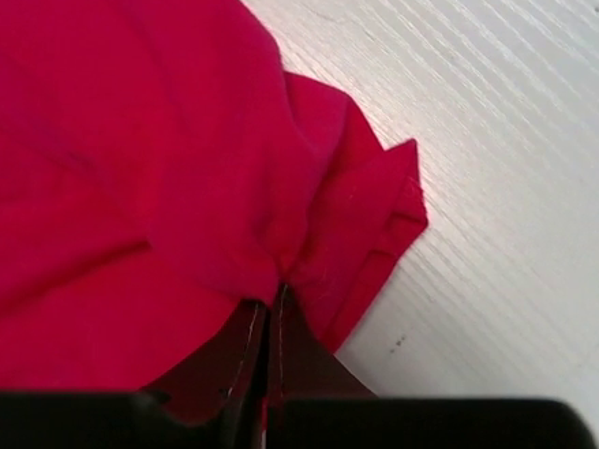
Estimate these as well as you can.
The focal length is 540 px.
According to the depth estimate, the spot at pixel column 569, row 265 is 6.7 inches from the camera.
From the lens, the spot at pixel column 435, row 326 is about 6.8 inches away.
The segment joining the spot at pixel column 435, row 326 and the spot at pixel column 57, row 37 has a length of 6.3 inches.
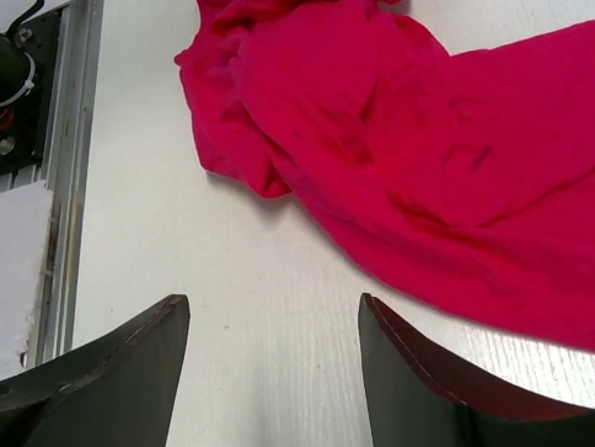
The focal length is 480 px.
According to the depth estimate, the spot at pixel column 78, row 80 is 19.8 inches from the camera.
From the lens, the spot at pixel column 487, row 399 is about 2.8 inches away.
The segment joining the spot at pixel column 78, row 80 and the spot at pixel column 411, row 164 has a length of 14.5 inches.
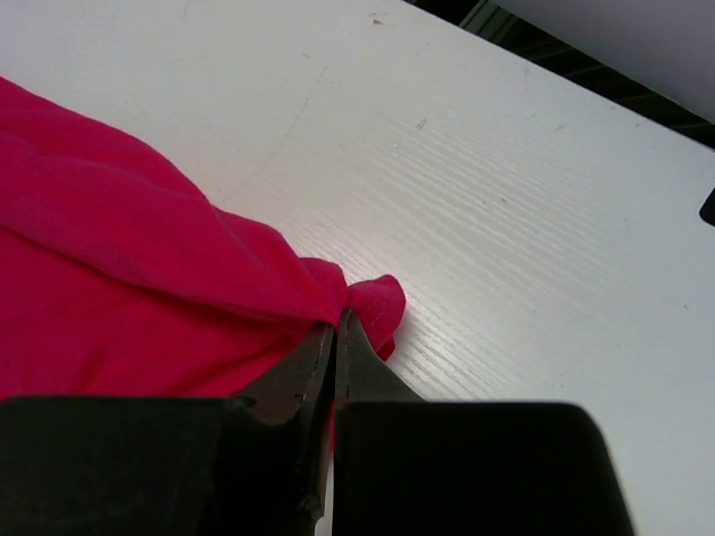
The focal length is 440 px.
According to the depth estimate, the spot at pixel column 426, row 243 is 8.9 inches from the camera.
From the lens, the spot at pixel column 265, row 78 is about 10.7 inches away.
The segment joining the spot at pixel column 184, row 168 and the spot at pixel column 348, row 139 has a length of 3.9 inches.
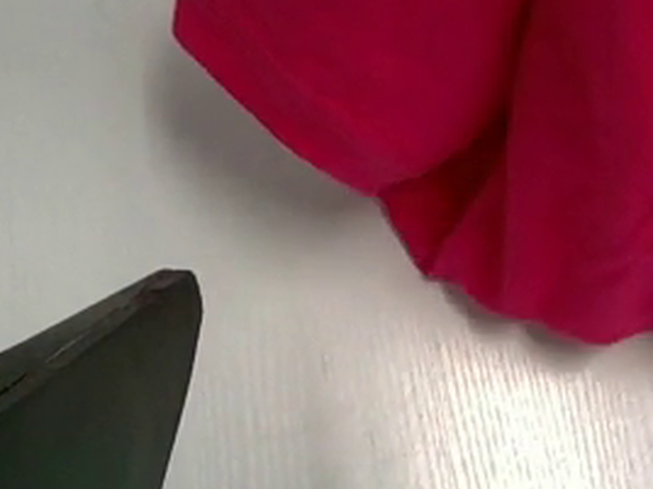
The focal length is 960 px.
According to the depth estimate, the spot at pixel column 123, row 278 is 15.5 inches from the camera.
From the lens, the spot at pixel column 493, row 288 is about 14.1 inches away.
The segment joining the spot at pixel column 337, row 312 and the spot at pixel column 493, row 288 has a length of 2.6 inches.
